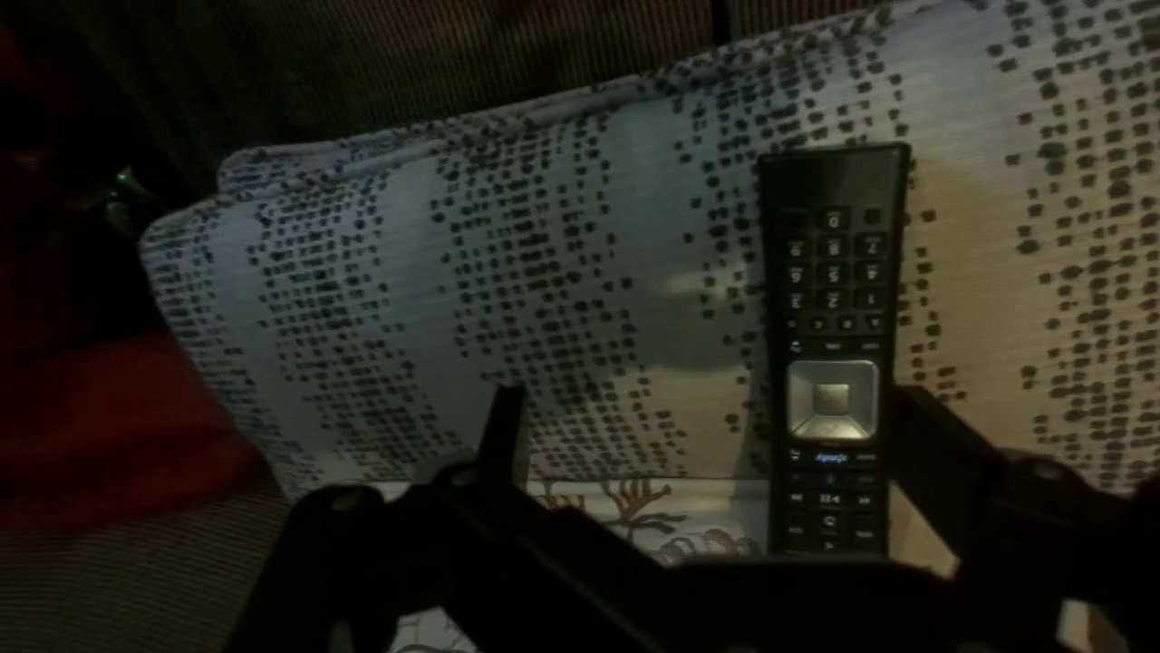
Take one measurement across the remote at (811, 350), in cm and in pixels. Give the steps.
Real size ~ 4.7 cm
Edges: (766, 350), (894, 350)
Size in the image = 894 - 766 = 128 px
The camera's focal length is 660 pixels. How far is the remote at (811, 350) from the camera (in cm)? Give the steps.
Distance from the camera = focal length * real size / size in the image = 660 * 4.7 / 128 = 24.2 cm
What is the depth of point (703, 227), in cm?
26.6
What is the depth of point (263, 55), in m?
0.461
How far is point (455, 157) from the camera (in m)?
0.318
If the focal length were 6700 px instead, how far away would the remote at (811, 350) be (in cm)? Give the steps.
Distance from the camera = focal length * real size / size in the image = 6700 * 4.7 / 128 = 246.0 cm
